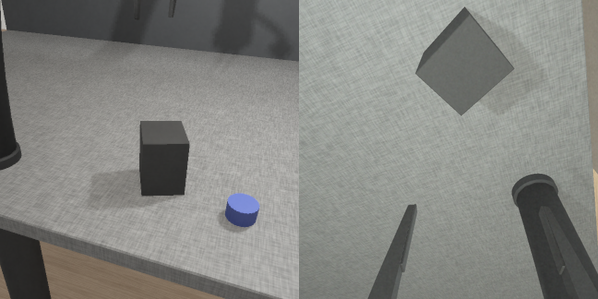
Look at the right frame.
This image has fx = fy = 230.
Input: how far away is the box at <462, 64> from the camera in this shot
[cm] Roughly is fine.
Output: 24 centimetres
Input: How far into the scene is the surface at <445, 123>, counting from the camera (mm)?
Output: 389 millimetres
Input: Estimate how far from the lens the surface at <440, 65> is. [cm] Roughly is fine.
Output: 24 centimetres
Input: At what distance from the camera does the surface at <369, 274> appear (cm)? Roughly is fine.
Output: 66 centimetres
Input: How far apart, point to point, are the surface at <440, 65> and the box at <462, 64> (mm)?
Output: 23 millimetres
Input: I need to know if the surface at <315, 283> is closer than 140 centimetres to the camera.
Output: yes
